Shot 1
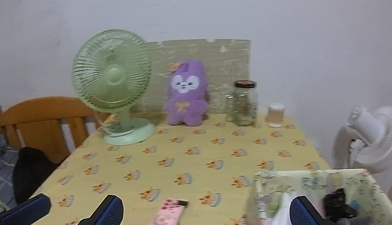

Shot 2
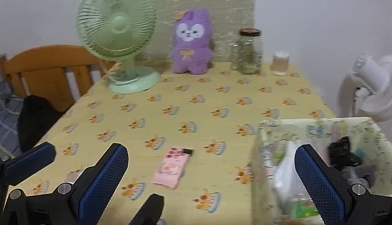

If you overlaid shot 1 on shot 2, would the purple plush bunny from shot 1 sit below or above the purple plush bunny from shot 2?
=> below
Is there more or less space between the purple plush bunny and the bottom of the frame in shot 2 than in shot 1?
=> more
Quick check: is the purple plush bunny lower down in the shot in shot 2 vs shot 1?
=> no
